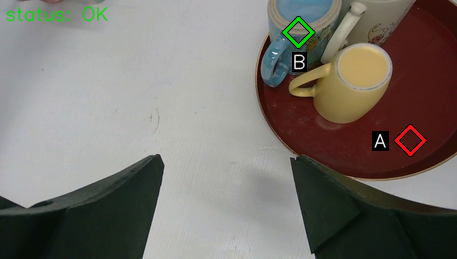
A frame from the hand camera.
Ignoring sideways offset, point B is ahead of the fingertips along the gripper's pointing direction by 17 centimeters.
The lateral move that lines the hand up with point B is 8 centimeters to the right.
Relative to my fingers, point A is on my right.
